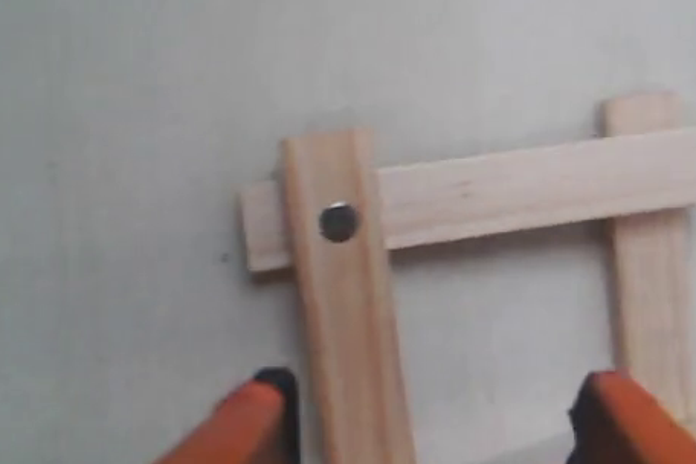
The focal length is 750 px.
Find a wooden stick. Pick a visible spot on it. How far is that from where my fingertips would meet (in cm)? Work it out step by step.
Where the fingertips would meet: at (444, 424), depth ≈ 12.0 cm
Wooden stick: at (344, 263), depth ≈ 14.6 cm
Forward = object depth - fingertip depth = 14.6 - 12.0 = 2.6 cm
Right of the fingertips ≈ -2.0 cm
Down from the fingertips ≈ -2.4 cm
Total distance = √(forward² + right² + down²) = √(2.6² + (-2.0)² + (-2.4)²) = 4.1 cm
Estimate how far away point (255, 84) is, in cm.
14.6
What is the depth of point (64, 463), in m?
0.146
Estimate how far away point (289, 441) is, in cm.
10.6
